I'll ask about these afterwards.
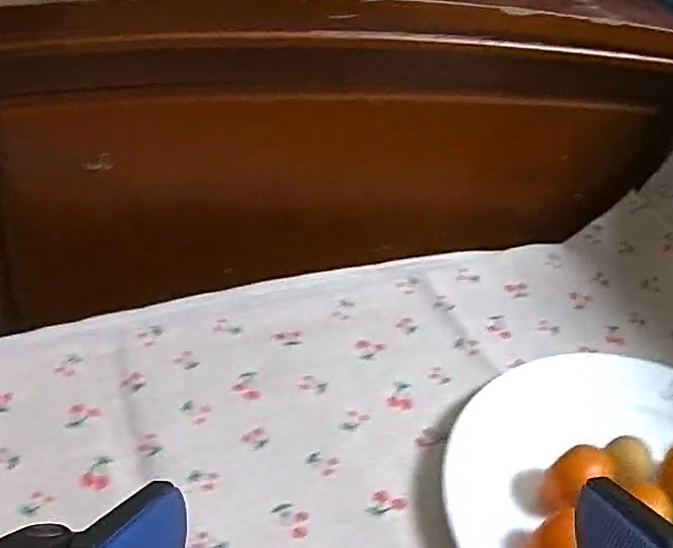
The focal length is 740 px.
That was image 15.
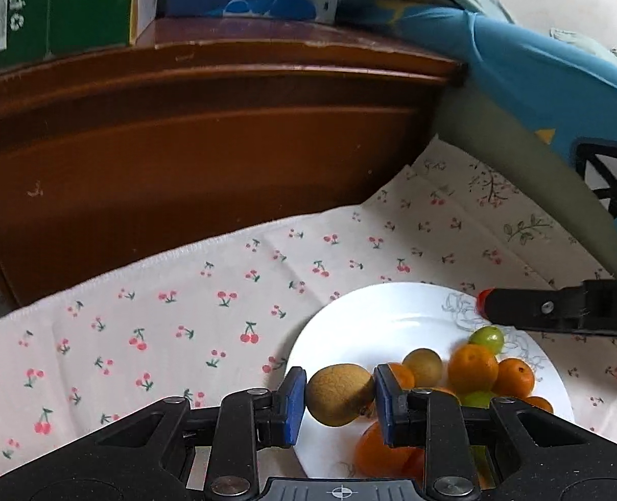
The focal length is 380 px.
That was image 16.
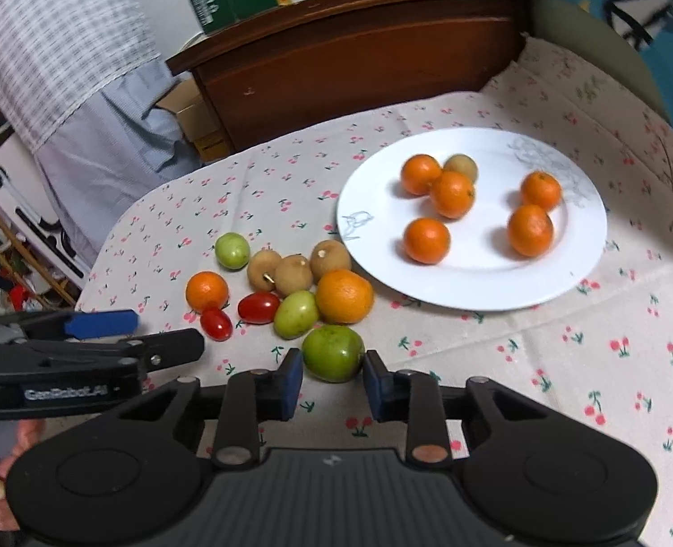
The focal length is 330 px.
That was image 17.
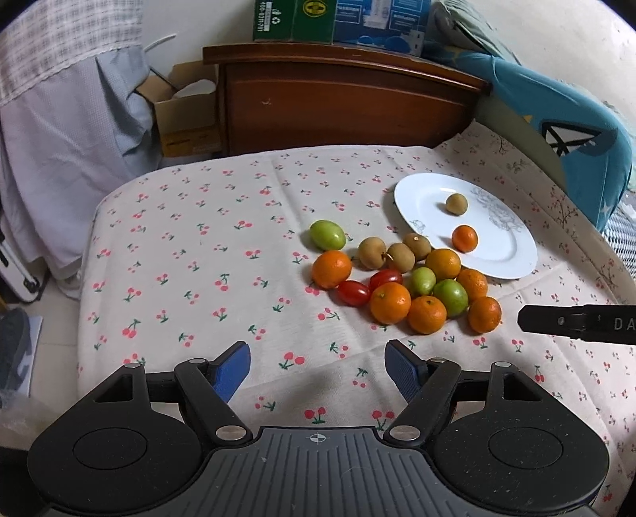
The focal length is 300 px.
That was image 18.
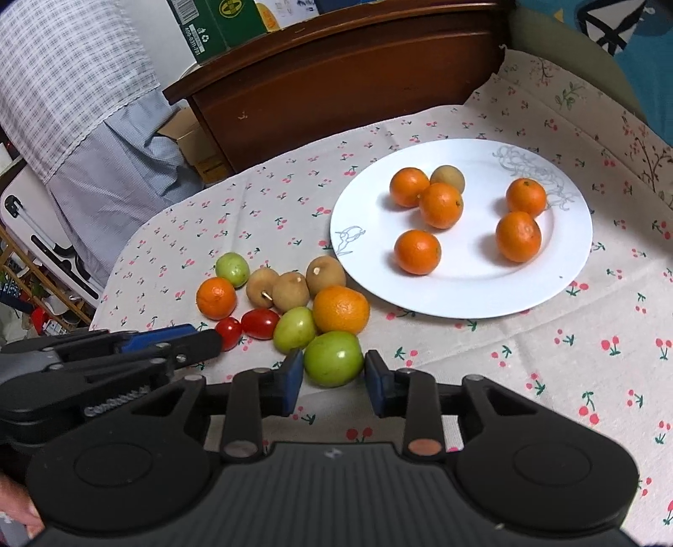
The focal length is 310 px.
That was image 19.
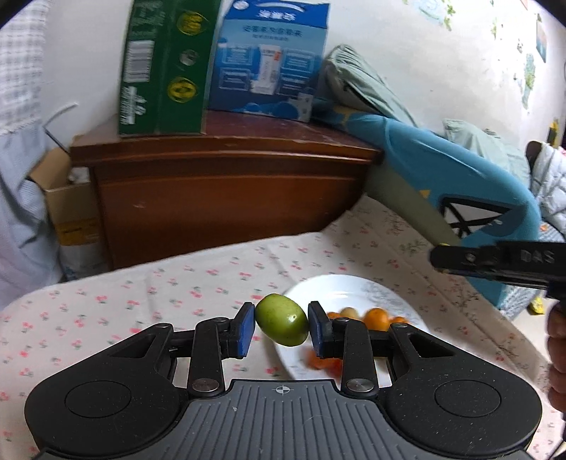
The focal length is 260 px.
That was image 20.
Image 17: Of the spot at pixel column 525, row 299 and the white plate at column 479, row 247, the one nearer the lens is the spot at pixel column 525, row 299.
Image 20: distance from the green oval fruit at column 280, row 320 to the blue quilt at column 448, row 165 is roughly 13.3 inches
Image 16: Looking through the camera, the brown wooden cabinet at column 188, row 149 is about 11.5 inches away.
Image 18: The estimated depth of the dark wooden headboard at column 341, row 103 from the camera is 16.7 inches.
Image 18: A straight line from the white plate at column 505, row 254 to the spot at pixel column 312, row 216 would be 9.3 inches long.
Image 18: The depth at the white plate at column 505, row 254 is 12.2 inches.
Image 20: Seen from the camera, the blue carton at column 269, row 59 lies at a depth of 18.6 inches.
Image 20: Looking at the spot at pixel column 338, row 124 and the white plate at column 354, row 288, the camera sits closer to the white plate at column 354, row 288.
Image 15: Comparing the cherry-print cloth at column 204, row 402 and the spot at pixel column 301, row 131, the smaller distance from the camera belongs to the cherry-print cloth at column 204, row 402.
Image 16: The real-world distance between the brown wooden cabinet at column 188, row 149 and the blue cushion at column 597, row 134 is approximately 13.0 inches.
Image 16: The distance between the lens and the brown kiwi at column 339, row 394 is 5.3 inches.
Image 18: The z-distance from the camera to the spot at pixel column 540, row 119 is 12.7 inches.
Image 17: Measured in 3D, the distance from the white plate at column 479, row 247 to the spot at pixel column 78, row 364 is 9.1 inches.
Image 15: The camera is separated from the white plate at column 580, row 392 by 14.6 inches.
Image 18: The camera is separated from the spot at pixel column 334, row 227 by 10.9 inches.
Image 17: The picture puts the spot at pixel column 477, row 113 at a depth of 13.0 inches.
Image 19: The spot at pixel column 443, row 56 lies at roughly 12.1 inches from the camera.
